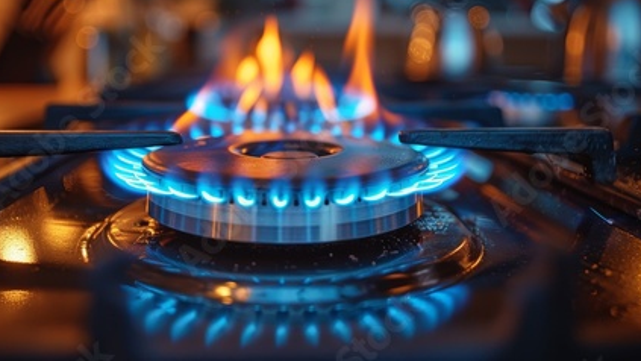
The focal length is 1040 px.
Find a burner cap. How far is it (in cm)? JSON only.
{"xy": [284, 188], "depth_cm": 32.0}
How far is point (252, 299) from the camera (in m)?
0.294
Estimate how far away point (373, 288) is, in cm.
30.1
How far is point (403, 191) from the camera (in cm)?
33.8
